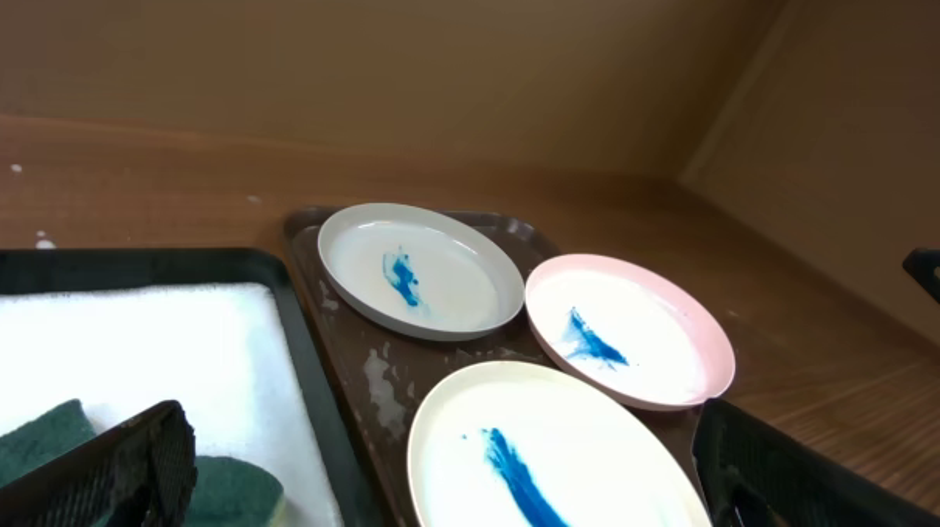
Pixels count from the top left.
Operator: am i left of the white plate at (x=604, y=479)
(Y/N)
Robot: Y
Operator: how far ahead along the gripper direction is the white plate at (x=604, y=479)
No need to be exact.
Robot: 148 mm
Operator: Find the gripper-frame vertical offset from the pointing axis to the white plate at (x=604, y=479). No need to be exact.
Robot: down by 197 mm
